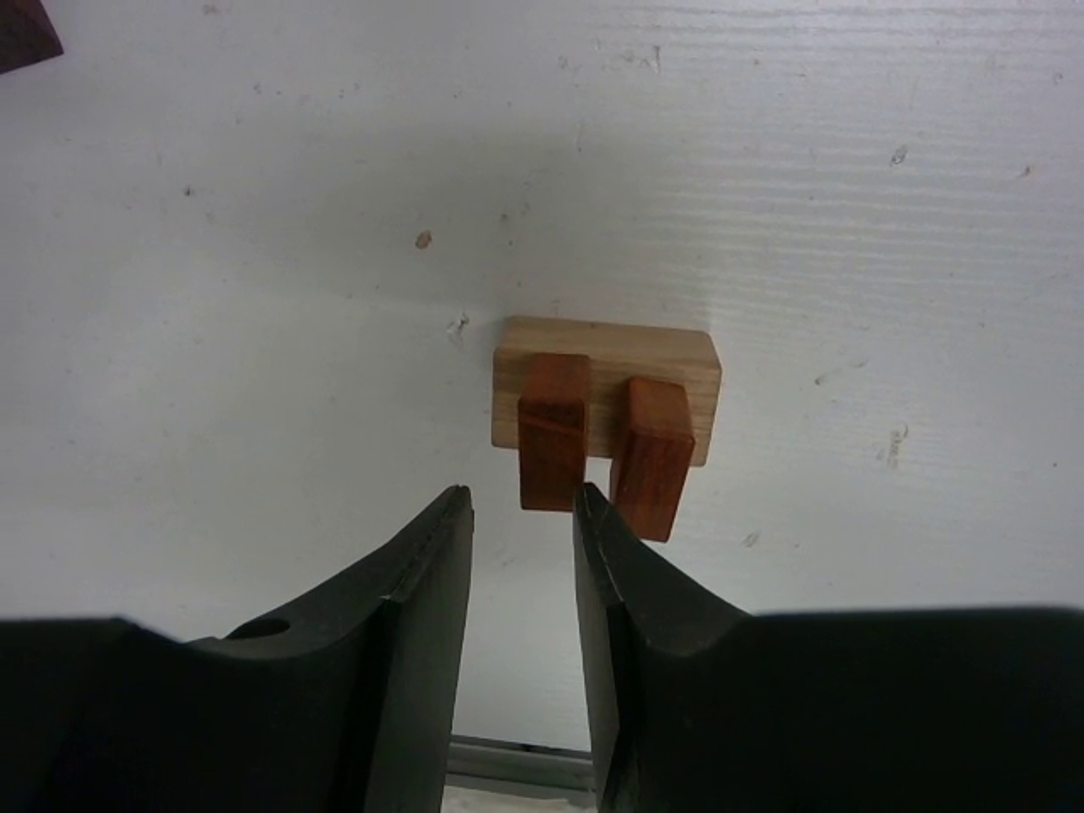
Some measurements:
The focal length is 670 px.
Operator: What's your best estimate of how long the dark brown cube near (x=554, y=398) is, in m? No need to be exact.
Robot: My estimate is 0.04 metres.
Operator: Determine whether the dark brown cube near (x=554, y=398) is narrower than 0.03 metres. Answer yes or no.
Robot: yes
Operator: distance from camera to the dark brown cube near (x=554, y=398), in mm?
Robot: Depth: 147 millimetres.
